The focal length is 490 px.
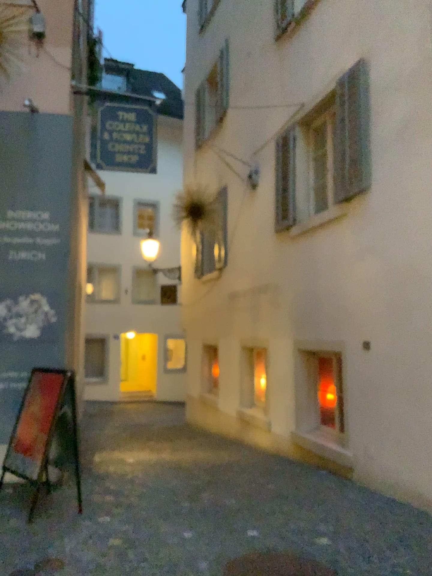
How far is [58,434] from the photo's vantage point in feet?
13.4

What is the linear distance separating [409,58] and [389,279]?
6.41 ft

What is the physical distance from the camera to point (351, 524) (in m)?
3.71

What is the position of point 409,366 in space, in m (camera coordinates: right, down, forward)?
(1.68, 0.74, 4.20)

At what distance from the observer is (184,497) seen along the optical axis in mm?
4355

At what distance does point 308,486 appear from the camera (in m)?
4.78

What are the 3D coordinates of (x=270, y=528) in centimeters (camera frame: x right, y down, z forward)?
(42, 187, 369)

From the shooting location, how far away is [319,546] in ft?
11.0

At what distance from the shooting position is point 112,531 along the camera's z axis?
11.5 ft

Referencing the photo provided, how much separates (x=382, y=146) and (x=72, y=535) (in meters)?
4.26

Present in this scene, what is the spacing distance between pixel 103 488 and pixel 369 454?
254 cm

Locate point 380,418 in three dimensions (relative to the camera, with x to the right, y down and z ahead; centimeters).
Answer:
(155, 128, 455)

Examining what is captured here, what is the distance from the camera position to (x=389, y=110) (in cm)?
460

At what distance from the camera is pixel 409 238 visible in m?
4.21

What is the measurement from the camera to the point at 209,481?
488cm
